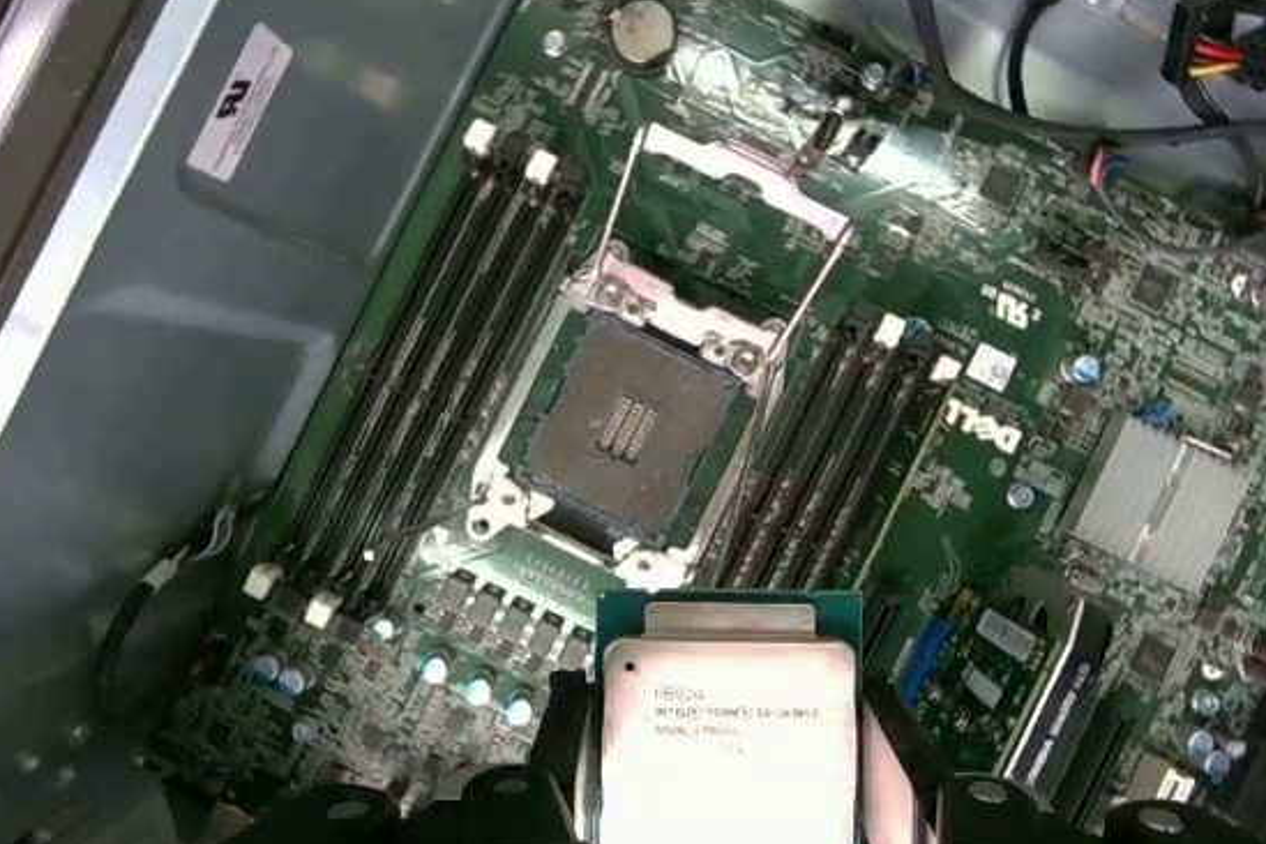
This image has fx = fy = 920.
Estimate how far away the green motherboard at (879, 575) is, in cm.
28.6
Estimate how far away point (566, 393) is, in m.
0.280
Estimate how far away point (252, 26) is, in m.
0.165
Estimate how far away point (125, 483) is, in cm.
20.1
